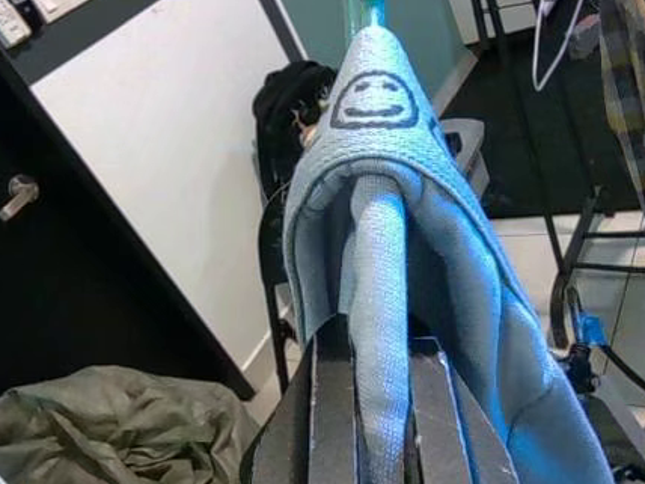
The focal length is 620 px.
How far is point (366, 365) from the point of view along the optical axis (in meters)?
0.083

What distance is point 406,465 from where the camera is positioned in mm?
76

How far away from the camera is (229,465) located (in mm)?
1137

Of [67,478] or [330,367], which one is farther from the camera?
[67,478]

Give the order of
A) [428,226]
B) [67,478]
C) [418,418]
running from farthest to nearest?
[67,478], [428,226], [418,418]

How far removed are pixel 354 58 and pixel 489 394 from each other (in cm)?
7.5

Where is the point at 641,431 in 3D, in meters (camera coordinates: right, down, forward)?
(0.160, 0.096, 0.306)

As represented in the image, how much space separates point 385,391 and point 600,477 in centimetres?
6.2

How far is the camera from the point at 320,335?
0.092 metres

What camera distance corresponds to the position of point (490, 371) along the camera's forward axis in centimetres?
11.3

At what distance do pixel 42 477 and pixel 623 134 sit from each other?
1245 mm

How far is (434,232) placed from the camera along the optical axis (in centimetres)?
10.8

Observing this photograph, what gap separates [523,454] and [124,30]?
1516mm

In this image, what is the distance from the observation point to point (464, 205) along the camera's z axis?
106 mm

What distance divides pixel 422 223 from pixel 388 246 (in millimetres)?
15

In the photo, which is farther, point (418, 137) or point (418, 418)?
point (418, 137)

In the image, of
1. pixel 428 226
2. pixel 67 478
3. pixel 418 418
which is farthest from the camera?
pixel 67 478

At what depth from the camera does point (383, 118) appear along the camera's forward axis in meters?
0.112

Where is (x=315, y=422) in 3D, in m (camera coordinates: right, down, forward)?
(-0.001, 0.023, 0.077)

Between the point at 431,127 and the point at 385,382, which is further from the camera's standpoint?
the point at 431,127

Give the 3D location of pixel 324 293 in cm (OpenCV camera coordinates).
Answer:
(0.0, 1.0, 12.0)

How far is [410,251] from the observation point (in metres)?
0.114
